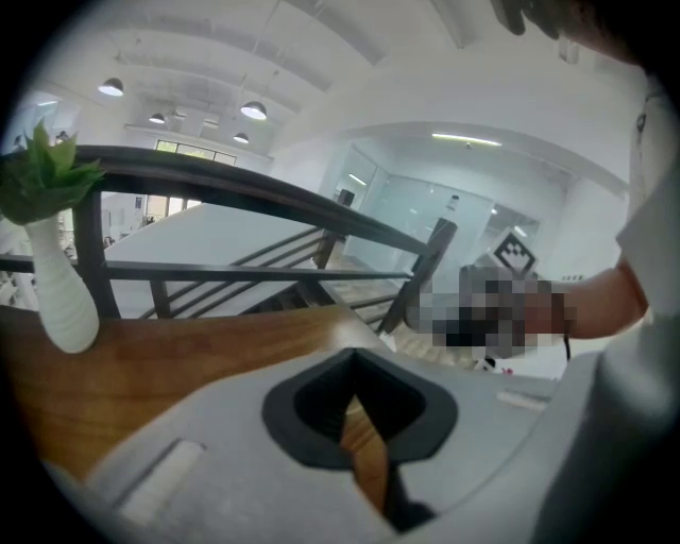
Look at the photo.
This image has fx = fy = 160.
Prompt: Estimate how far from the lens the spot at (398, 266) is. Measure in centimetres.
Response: 358.5 cm.

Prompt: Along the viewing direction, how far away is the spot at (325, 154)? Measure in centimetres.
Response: 278.2 cm.

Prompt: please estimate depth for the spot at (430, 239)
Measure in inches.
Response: 49.6 in.

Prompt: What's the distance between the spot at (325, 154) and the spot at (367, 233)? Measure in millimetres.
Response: 3128 mm.

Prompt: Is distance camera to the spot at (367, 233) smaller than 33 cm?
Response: Nope.

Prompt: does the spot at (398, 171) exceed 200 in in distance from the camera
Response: Nope.

